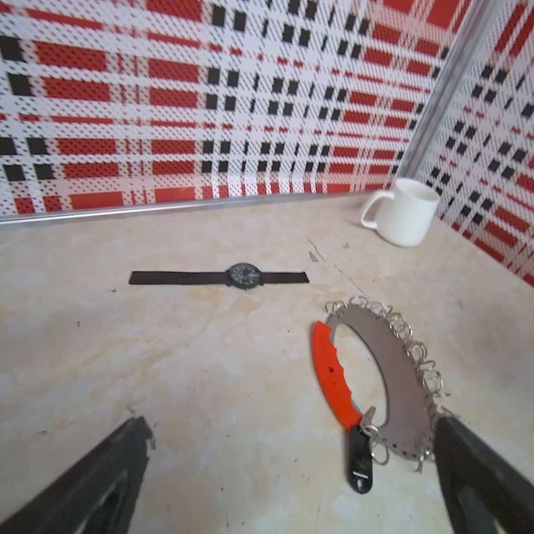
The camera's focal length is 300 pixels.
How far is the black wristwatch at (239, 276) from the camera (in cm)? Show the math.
Actual size ≈ 22.0 cm
Edge pixels: (130, 276), (306, 276)
Size in pixels = 306 - 130 = 176 px
Depth = focal length × actual size / size in pixels = 300 × 22.0 / 176 = 37.5 cm
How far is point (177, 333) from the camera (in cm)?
30.8
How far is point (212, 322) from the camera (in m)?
0.329
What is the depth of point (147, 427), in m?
0.240
